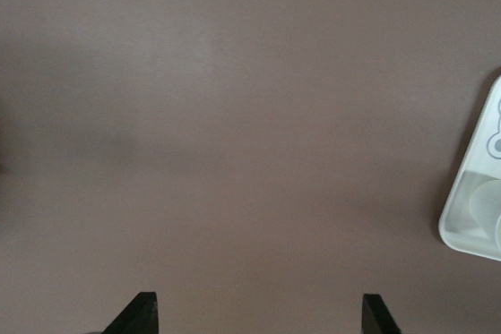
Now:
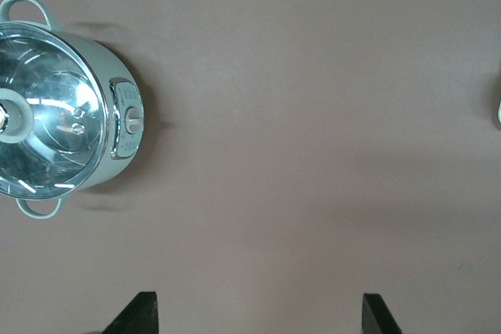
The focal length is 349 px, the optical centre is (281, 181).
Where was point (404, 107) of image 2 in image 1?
[313, 192]
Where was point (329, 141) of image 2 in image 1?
[209, 221]
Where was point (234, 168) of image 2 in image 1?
[86, 234]
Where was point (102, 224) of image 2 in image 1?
out of view
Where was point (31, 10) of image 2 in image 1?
out of view
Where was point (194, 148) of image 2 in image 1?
[35, 201]
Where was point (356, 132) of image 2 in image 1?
[245, 214]
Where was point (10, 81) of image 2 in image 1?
out of view
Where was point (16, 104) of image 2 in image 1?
out of view
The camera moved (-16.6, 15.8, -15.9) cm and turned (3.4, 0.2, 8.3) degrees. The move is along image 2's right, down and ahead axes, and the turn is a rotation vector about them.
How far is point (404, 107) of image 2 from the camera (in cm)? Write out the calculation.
In image 1: (313, 192)
Lens distortion: small
Without the rotation = (313, 192) rotated by (-3.4, -0.2, -8.3) degrees = (315, 208)
Disparity in y = 208 - 107 = 101 px
Pixels from centre = 208 - 181 = 27 px
Depth = (focal length · move down - pixels from centre · move ahead) / disparity = (349 · 15.8 - 27 · (-15.9)) / 101 = (5514.2 - (-429.3)) / 101 = 5943.5 / 101 = 58.8 cm
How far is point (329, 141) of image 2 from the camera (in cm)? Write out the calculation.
In image 1: (209, 221)
Lens distortion: small
Without the rotation = (209, 221) rotated by (-3.4, -0.2, -8.3) degrees = (215, 252)
Disparity in x = 215 - 329 = -114 px
Pixels from centre = 215 - 281 = -66 px
Depth = (focal length · move right - pixels from centre · move ahead) / disparity = (349 · (-16.6) - (-66) · (-15.9)) / (-114) = (-5793.4 - 1049.4) / (-114) = -6842.8 / (-114) = 60.0 cm
